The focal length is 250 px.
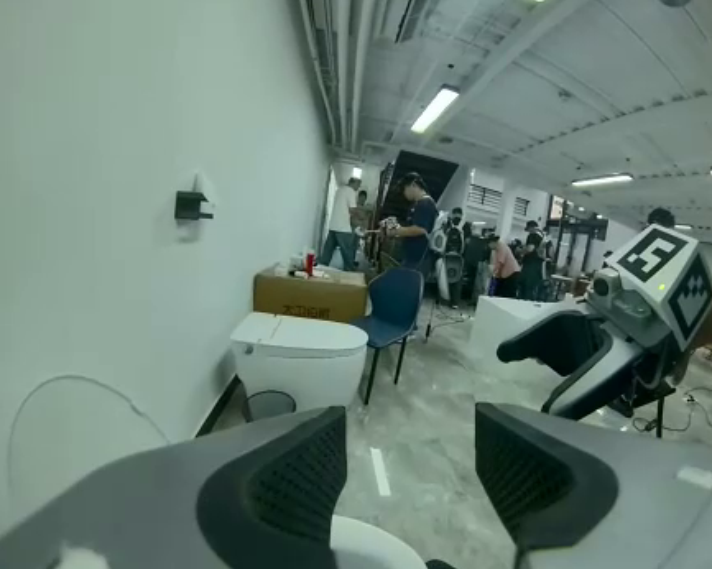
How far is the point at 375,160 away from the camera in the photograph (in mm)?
4378

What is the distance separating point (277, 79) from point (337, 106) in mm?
1517

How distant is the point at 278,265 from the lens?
6.911 ft

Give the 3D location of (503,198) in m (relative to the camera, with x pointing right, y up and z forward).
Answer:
(2.598, 1.588, 3.817)

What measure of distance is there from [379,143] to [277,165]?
2.600 meters

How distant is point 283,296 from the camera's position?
1.761 meters

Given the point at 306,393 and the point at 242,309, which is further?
the point at 242,309

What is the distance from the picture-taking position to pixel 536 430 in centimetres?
5.5

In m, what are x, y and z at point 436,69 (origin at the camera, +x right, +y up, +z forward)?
(0.702, 2.175, 1.953)

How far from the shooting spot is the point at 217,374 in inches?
49.19

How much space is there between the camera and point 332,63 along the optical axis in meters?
1.843

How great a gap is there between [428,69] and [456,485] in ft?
10.148

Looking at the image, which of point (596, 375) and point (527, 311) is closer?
point (596, 375)

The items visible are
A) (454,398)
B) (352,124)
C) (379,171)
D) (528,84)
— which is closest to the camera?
(454,398)

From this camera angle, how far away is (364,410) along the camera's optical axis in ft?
4.584

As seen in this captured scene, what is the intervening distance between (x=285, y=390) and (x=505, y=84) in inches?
127.66

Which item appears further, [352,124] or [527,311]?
[352,124]

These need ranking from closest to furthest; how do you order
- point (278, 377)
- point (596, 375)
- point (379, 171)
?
point (596, 375)
point (278, 377)
point (379, 171)

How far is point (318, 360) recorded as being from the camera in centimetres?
116.4

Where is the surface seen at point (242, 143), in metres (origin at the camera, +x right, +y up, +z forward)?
(-0.628, 0.737, 1.221)

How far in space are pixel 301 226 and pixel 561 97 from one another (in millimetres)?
3295

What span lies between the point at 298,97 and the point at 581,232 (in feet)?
15.876

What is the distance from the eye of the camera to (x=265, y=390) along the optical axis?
1.124 m
